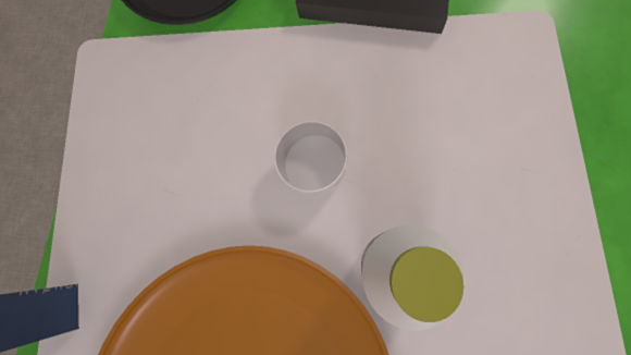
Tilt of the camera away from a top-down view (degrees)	12
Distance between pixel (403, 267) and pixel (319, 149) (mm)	173
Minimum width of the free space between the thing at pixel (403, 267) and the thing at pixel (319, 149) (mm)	49
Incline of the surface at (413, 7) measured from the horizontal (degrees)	0
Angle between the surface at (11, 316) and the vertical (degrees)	0
